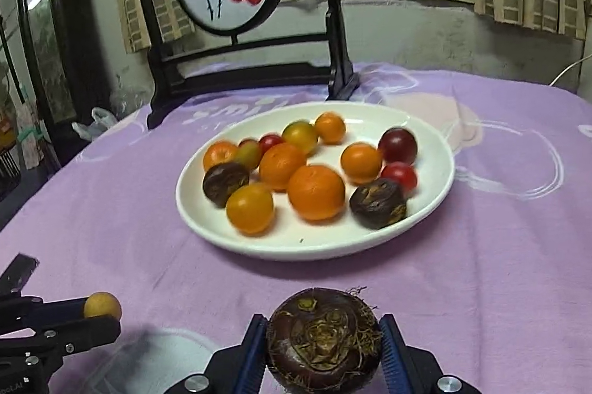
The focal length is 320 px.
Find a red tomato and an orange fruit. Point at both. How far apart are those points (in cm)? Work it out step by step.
Red tomato: at (402, 173), depth ≈ 25.5 cm
Orange fruit: at (315, 188), depth ≈ 24.0 cm
Difference across the image ≈ 7.2 cm
Depth difference = 25.5 − 24.0 = 1.5 cm
Total distance = √(difference across the image² + depth difference²) = √(7.2² + 1.5²) = 7.4 cm
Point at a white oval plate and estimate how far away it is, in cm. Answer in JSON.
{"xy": [297, 235], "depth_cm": 25.1}
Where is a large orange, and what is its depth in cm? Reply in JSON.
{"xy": [362, 161], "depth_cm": 26.7}
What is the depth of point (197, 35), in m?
1.019
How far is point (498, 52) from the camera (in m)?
0.791
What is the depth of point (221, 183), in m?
0.264
